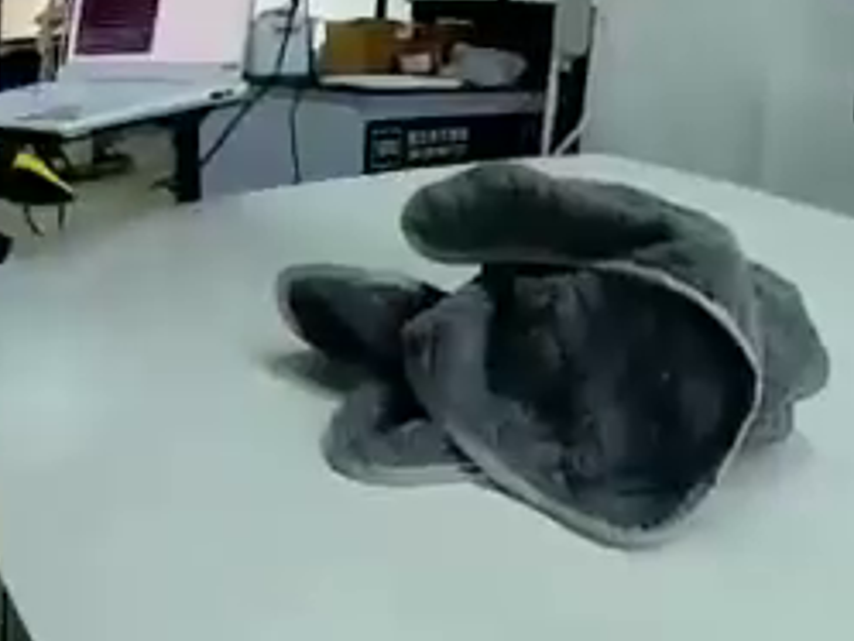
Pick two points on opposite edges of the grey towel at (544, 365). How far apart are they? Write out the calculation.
Physical size ≈ 15.4 cm
Opposite edges: (511, 493), (591, 184)
Size in pixels = √((591 - 511)² + (493 - 184)²) = 319 px
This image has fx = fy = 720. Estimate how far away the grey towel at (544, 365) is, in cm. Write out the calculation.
Distance = focal length × physical size / size in pixels = 720 × 15.4 / 319 = 34.8 cm
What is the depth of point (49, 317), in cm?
46.6
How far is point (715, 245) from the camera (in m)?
0.33
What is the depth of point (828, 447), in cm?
40.3
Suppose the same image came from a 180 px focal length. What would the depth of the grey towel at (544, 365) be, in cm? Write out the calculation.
Distance = focal length × physical size / size in pixels = 180 × 15.4 / 319 = 8.7 cm
